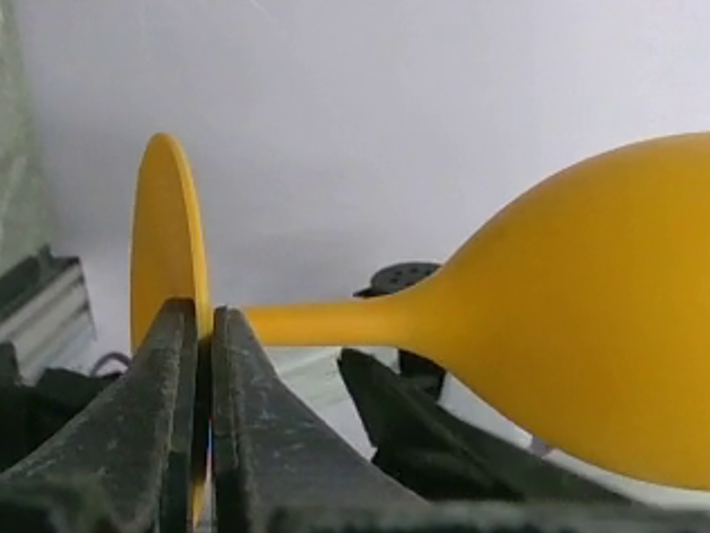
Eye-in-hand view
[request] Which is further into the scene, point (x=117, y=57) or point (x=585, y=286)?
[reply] Point (x=117, y=57).
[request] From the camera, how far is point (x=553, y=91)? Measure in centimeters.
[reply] 82.0 centimetres.
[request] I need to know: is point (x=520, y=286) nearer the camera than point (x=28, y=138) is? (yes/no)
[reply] Yes.
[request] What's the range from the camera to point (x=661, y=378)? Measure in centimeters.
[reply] 15.6 centimetres.
